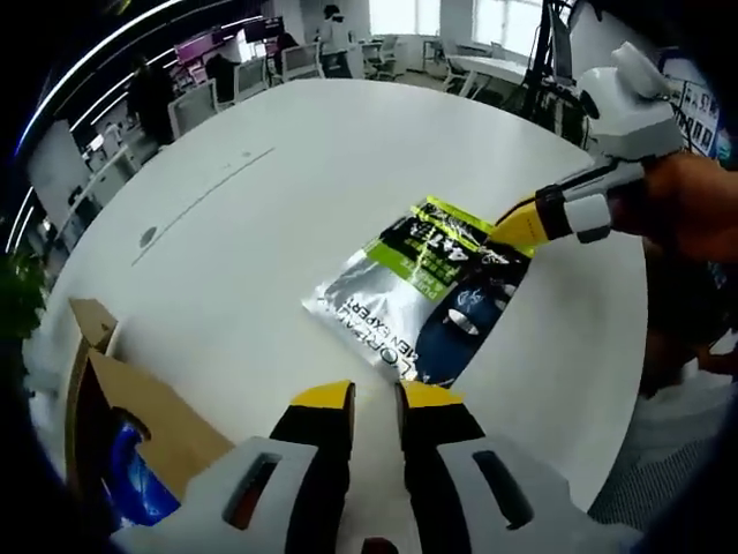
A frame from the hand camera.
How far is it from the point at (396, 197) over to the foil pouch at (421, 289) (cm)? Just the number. 10.6
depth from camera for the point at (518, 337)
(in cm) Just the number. 15.2
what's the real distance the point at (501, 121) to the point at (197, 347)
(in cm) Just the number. 57.2
